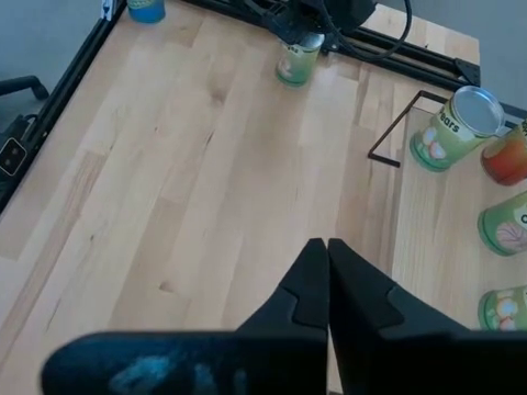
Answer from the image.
In terms of distance from the viewer, the green can @ (300, 54) is, compared with the carried can @ (468, 121), farther.
Moving the carried can @ (468, 121) over to the green can @ (300, 54) requires a horizontal shift in the frame to the left.
Looking at the image, the green can @ (300, 54) is positioned relative to the carried can @ (468, 121) in this vertical direction: up.
